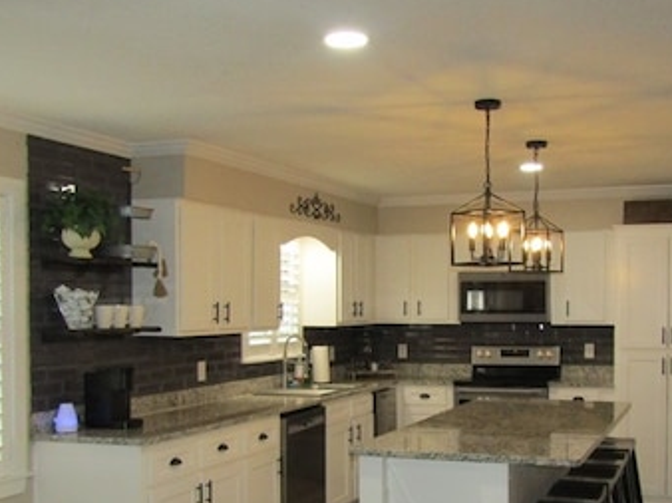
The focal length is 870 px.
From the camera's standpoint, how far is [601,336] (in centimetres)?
692

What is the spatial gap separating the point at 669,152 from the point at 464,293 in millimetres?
2383

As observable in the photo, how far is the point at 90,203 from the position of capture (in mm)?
4433

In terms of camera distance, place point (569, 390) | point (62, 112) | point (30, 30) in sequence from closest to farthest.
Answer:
point (30, 30) → point (62, 112) → point (569, 390)

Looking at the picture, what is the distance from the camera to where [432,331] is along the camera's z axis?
749 centimetres

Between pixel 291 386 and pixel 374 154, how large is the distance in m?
1.99

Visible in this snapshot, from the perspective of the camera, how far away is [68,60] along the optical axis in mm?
3415

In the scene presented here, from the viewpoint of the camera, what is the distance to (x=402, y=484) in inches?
143

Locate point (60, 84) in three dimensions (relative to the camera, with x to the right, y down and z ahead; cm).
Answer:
(-112, -67, 377)

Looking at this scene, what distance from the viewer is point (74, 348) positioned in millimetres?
4595

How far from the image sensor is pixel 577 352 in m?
6.97

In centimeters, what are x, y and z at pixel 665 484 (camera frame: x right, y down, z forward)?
(242, 171, 611)

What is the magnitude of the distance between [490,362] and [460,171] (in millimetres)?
1963

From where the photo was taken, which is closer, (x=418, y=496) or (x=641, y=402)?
(x=418, y=496)

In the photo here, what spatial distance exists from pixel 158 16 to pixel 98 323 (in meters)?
2.10

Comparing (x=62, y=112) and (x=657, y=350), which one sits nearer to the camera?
(x=62, y=112)

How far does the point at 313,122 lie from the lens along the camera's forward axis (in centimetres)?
444

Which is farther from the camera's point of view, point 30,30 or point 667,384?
point 667,384

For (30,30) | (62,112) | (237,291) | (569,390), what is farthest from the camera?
(569,390)

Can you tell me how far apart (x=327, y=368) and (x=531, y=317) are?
172 cm

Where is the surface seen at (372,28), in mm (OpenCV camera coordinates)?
(127, -727, 2952)

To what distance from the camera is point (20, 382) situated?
4.26 metres

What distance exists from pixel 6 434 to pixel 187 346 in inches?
55.9
